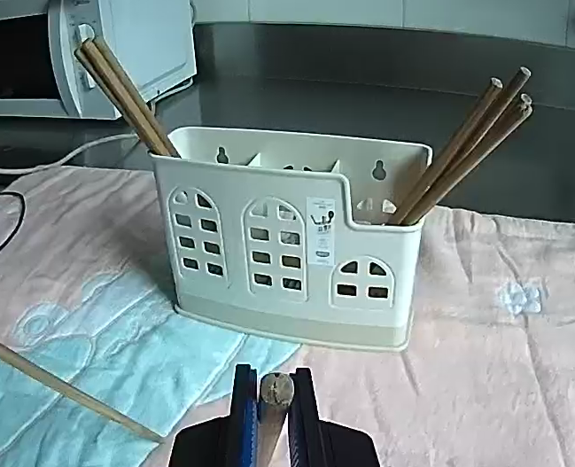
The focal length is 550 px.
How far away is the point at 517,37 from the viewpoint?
957mm

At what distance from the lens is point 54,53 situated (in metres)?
0.847

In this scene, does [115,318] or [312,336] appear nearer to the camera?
[312,336]

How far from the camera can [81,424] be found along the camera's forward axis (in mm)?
344

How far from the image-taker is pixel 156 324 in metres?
0.437

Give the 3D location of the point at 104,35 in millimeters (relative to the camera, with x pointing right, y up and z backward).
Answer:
(-298, 329, -826)

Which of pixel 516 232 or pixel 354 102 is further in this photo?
pixel 354 102

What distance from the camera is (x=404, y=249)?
36.0 cm

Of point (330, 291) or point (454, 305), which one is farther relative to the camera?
point (454, 305)

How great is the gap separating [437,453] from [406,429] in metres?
0.028

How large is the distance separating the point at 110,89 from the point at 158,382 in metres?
0.211

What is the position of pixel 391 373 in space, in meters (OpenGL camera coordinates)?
(0.076, -0.101, -0.382)

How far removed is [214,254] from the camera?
15.91 inches

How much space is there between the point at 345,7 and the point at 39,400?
37.24 inches

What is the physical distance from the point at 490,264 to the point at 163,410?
0.323m

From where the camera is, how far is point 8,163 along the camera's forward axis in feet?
2.677

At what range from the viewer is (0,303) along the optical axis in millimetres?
463

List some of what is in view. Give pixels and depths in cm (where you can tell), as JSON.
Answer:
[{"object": "stick", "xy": [27, 366]}, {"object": "cloth", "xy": [524, 424], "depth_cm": 33.0}]
